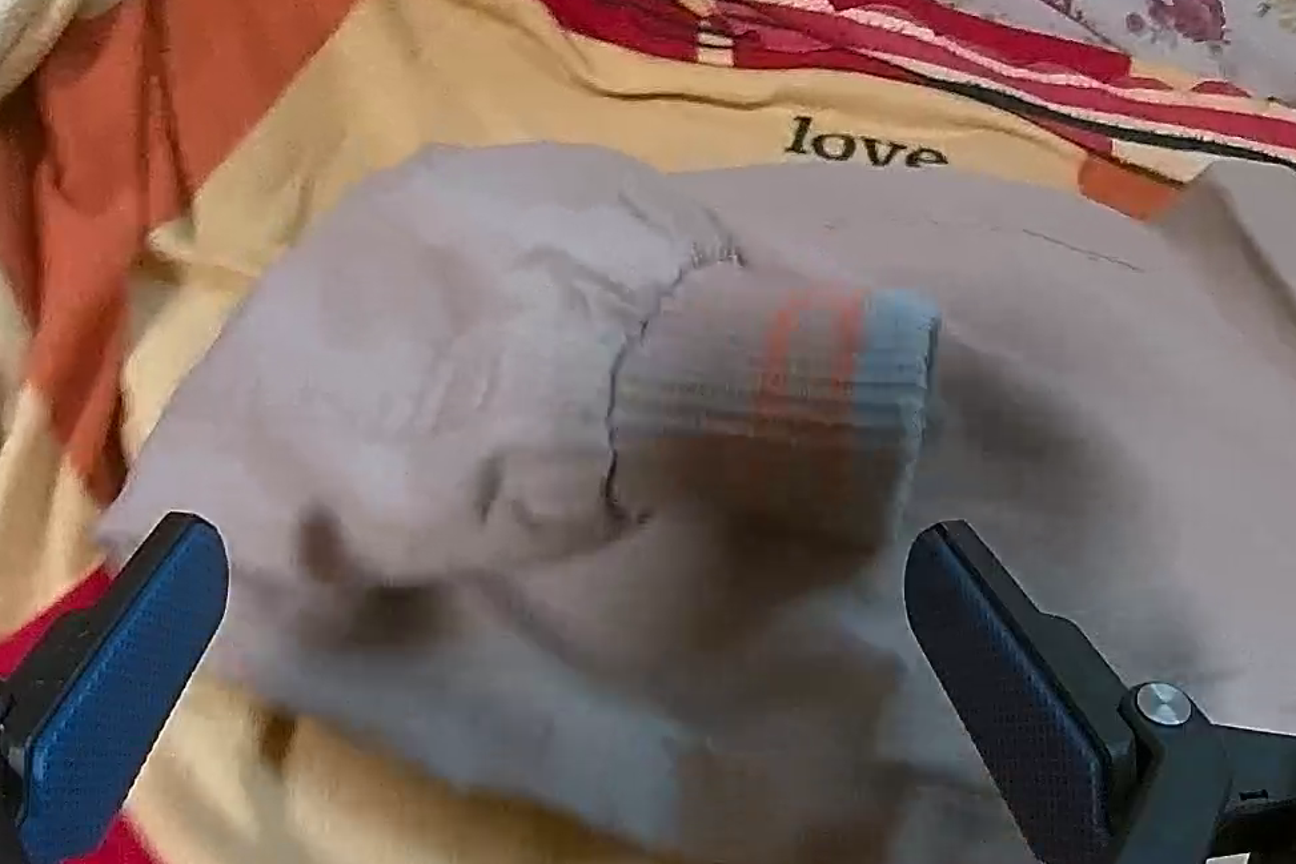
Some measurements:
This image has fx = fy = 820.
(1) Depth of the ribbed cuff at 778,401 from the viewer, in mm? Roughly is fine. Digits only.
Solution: 119
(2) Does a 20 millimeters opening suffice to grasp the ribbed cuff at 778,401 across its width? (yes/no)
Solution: No.
